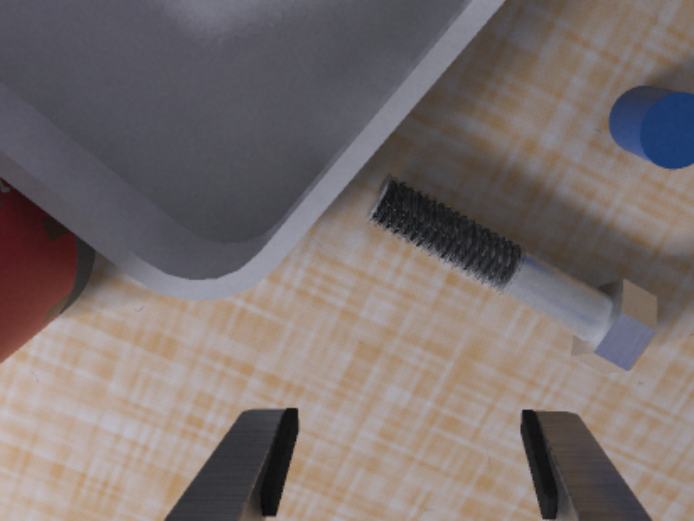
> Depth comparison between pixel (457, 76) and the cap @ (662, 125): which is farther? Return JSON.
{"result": "pixel (457, 76)"}
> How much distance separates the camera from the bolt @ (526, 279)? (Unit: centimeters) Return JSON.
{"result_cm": 22.1}
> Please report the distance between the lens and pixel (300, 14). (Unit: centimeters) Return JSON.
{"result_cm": 22.2}
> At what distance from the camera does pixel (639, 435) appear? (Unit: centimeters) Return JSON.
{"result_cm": 25.4}
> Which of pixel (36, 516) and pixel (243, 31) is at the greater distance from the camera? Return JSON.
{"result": "pixel (36, 516)"}
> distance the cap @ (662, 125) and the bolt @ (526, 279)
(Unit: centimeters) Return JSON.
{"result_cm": 5.5}
